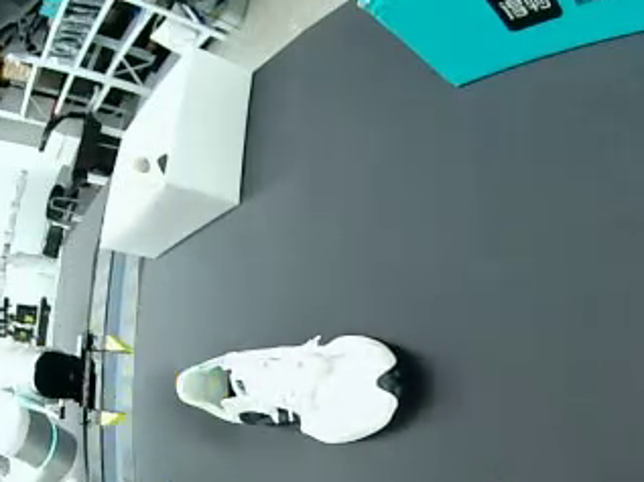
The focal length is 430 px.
[request] What distance is the point at (596, 407) from the camera at? (Unit: millimetres) Roughly is fine. Digits only.
[reply] 260
[request] What distance is the point at (55, 318) from the camera at? (Unit: millimetres) Roughly is fine. Digits only.
[reply] 2202
[request] What distance is the point at (391, 212) from the camera at? (Unit: millimetres) Roughly is fine. Digits only.
[reply] 469
[request] What distance is the point at (539, 257) from the camera at? (Unit: millimetres) Roughly is fine. Digits only.
[reply] 333
